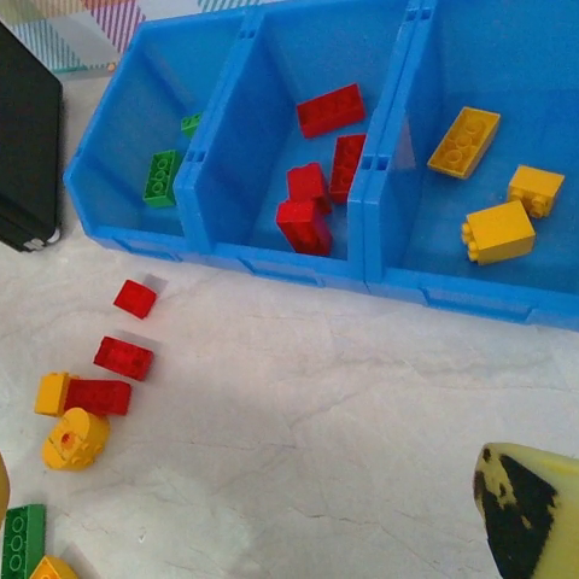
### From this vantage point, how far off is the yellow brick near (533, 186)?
35 cm

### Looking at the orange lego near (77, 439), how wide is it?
5 cm

